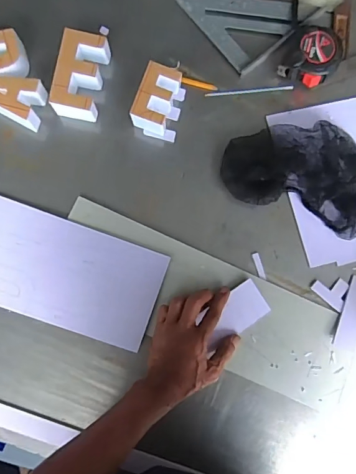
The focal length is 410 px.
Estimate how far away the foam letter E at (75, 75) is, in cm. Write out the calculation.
Opposite edges: (89, 32), (70, 119)
True span ≈ 12.5 cm
Span in pixels = √((89 - 70)² + (119 - 32)²) = 89 px
Depth = focal length × true span / span in pixels = 410 × 12.5 / 89 = 57.6 cm
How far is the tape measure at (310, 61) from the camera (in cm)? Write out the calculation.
Opposite edges: (328, 28), (298, 84)
True span ≈ 9.7 cm
Span in pixels = √((328 - 298)² + (84 - 28)²) = 64 px
Depth = focal length × true span / span in pixels = 410 × 9.7 / 64 = 62.1 cm
